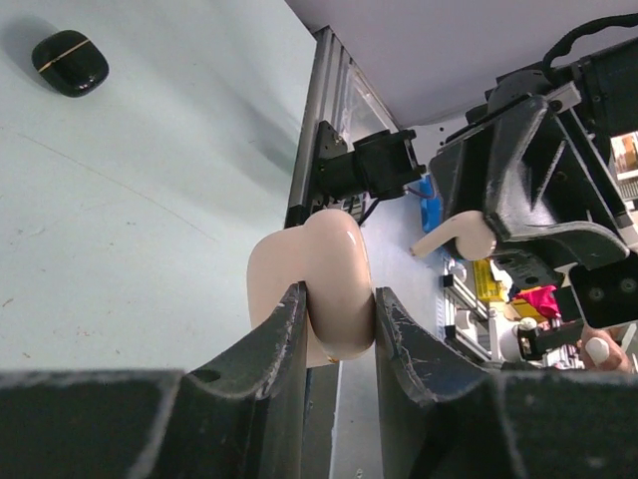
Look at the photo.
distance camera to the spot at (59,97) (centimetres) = 35.8
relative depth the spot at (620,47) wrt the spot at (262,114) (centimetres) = -32.2
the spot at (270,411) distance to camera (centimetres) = 6.6
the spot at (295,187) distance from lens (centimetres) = 59.4
